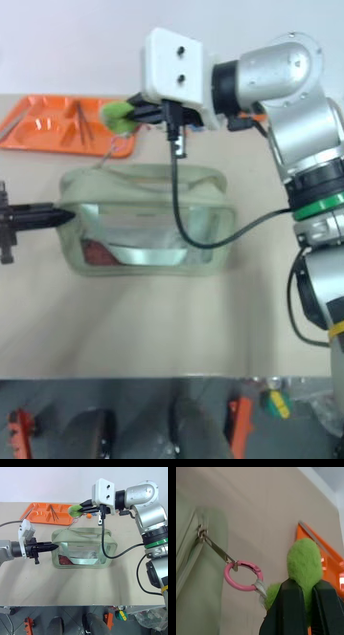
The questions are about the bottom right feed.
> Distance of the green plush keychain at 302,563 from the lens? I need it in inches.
About 3.4 in
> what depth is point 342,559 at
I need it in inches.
About 25.8 in
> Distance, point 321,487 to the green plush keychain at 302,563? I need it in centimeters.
About 84.9 cm
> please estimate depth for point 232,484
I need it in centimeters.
About 45.9 cm
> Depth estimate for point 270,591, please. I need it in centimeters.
About 11.0 cm
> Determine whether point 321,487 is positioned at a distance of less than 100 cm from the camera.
Yes
